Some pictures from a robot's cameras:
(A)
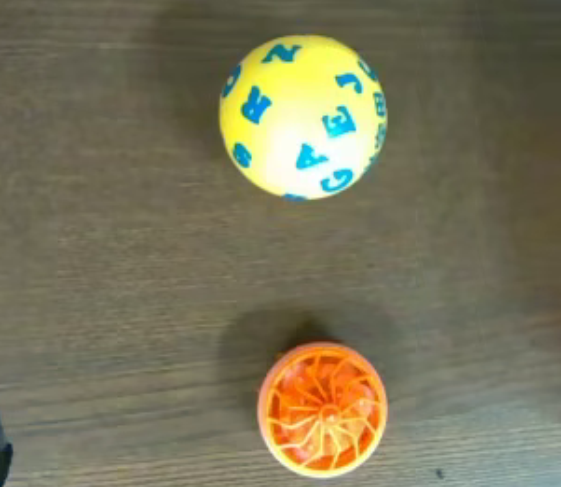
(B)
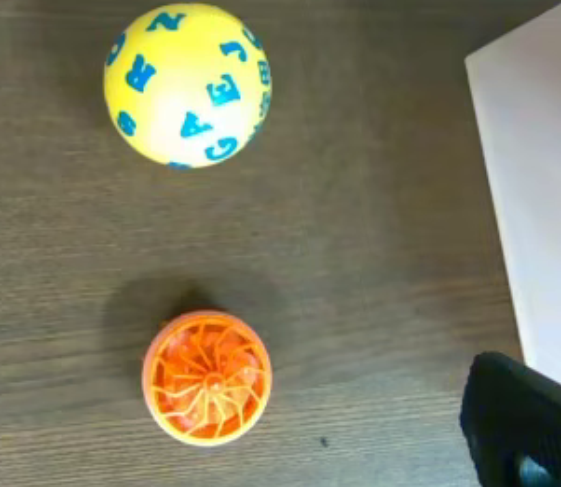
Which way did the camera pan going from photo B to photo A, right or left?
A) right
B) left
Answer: B)
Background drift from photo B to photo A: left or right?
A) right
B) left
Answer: A)
